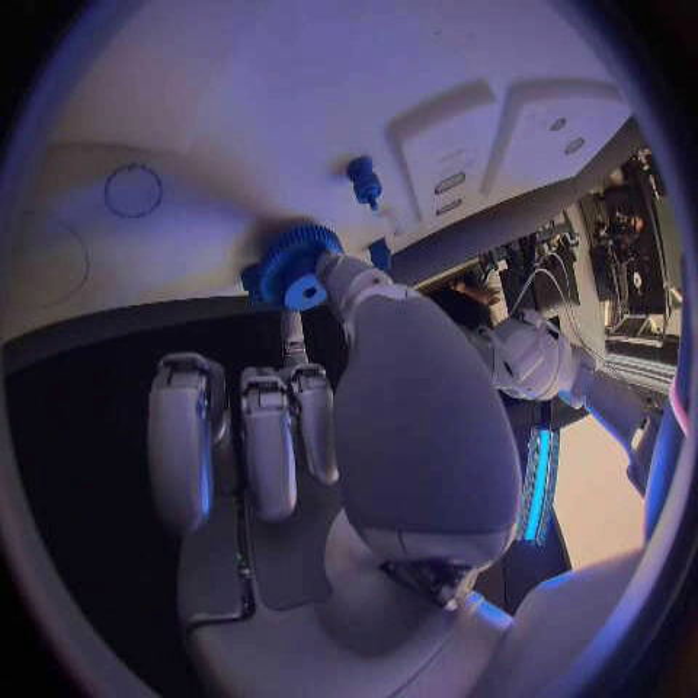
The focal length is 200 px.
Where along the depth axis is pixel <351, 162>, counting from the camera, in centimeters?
8.2 cm.
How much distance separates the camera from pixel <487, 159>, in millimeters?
Estimated at 84 mm.
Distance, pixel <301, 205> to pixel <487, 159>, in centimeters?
I'd say 12.4 cm.
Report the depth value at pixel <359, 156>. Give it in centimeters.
Close to 7.9 cm.
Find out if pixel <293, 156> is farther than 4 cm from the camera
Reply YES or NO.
YES.
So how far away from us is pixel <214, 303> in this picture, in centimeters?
It's about 17.1 cm away.
